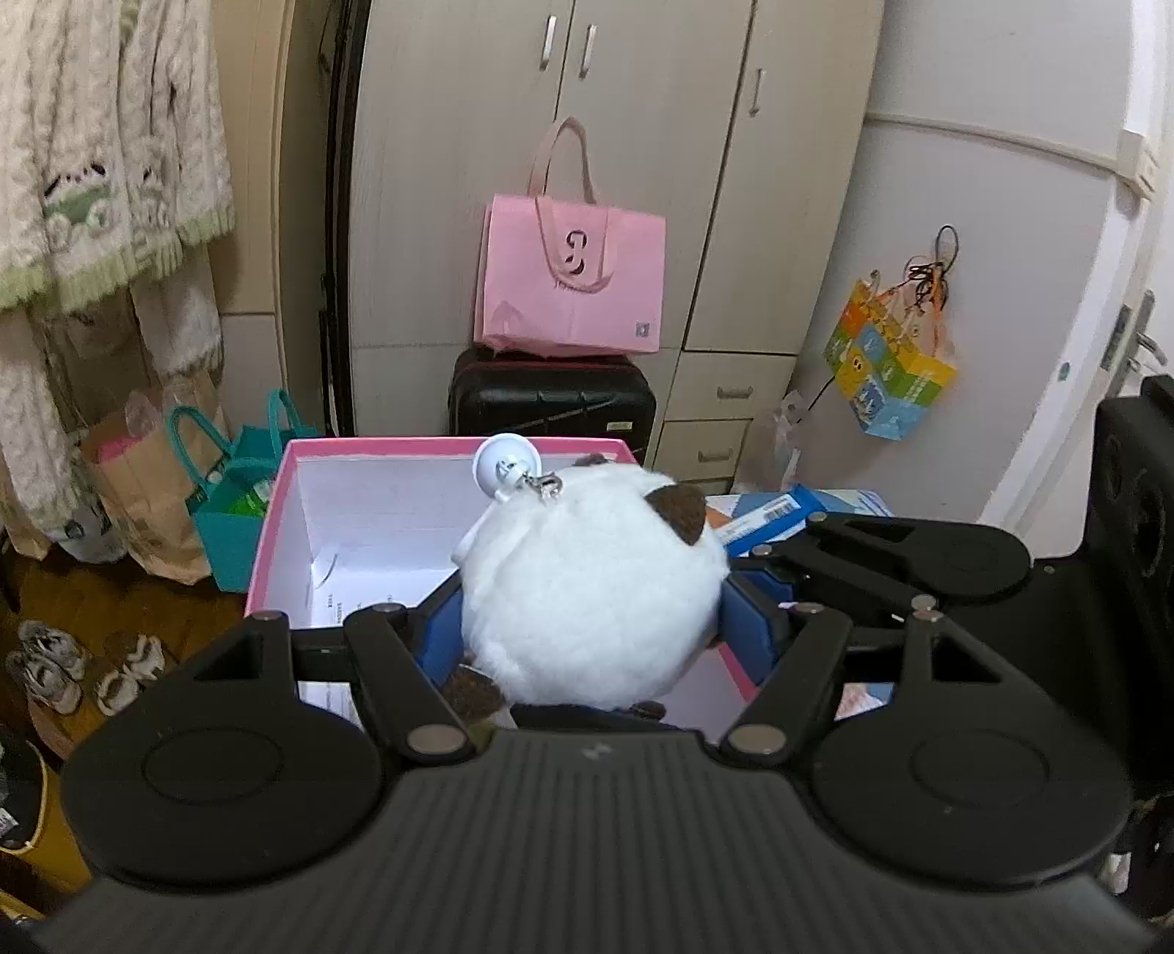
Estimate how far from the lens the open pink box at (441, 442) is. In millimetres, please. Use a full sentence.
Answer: The open pink box at (441, 442) is at a depth of 312 millimetres.
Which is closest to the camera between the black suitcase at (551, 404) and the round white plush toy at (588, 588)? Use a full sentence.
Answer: Between the black suitcase at (551, 404) and the round white plush toy at (588, 588), the one closer to the camera is the round white plush toy.
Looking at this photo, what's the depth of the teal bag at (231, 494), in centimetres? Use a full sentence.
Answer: From the viewpoint of this photo, the teal bag at (231, 494) is 84.8 centimetres away.
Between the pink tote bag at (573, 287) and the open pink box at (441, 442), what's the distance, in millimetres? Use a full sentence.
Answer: The pink tote bag at (573, 287) and the open pink box at (441, 442) sit about 663 millimetres from each other.
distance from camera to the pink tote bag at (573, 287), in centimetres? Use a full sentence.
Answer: Along the camera's viewing axis, the pink tote bag at (573, 287) is 91.1 centimetres out.
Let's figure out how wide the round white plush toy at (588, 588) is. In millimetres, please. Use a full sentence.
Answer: The round white plush toy at (588, 588) is roughly 67 millimetres across.
